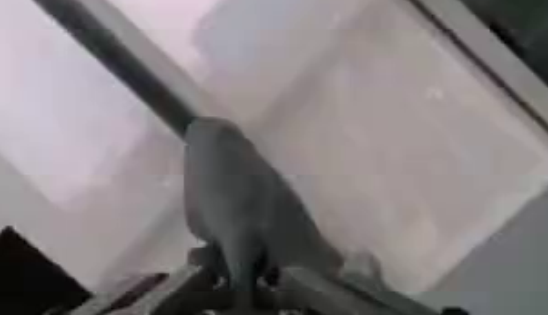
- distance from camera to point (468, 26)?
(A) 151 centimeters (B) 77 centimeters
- (A) 151 centimeters
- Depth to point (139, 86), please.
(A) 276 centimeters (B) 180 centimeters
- (B) 180 centimeters
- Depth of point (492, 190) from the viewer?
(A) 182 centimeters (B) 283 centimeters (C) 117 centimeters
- (A) 182 centimeters
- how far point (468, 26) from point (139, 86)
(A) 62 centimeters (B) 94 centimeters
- (B) 94 centimeters
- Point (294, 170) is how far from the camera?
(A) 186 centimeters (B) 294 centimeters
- (A) 186 centimeters
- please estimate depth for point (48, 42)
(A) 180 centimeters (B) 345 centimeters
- (A) 180 centimeters
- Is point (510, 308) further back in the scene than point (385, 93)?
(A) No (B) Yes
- (A) No
